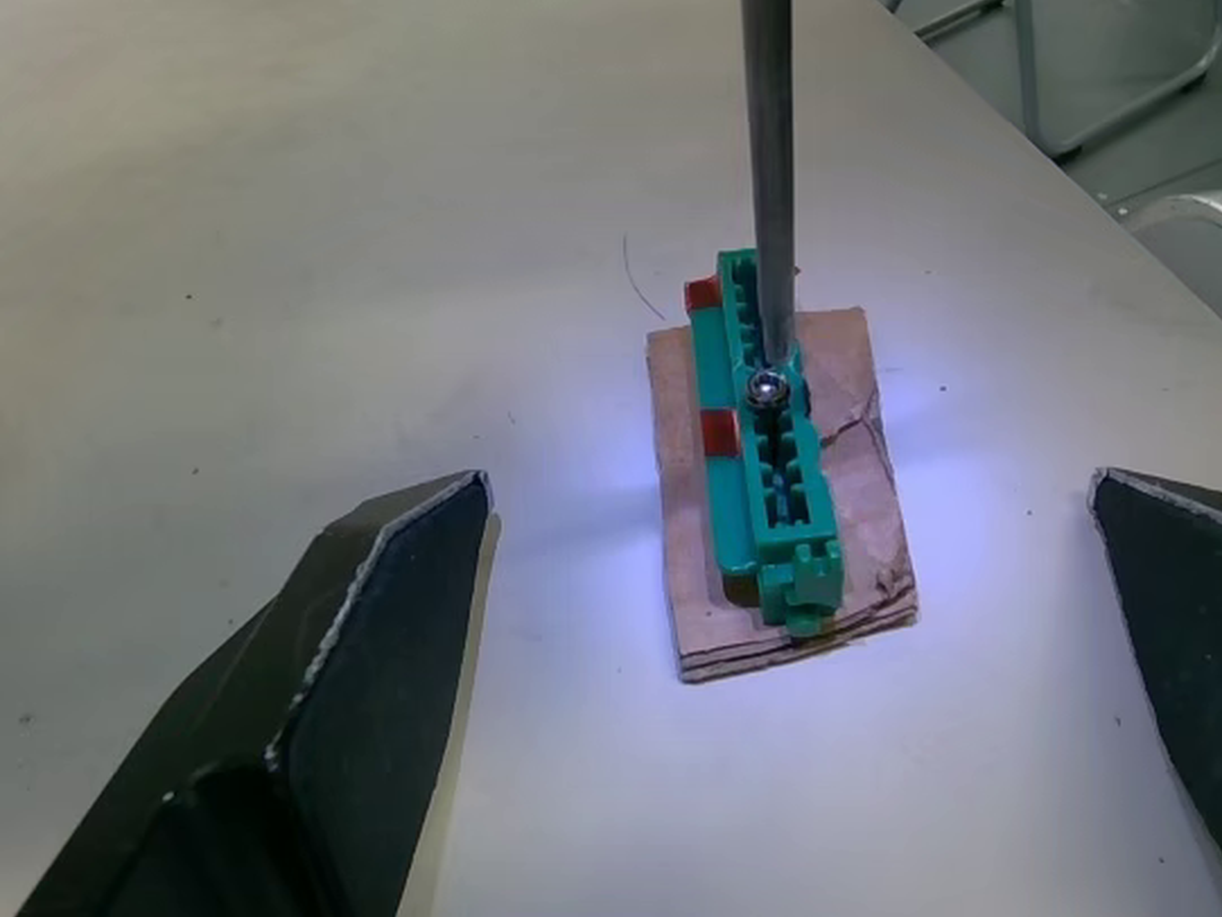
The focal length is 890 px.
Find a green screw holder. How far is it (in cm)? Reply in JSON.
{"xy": [771, 504], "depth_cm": 9.4}
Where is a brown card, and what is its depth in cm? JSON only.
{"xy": [726, 638], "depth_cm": 9.6}
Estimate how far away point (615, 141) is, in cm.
15.9
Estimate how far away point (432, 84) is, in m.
0.179
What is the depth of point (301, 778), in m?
0.061
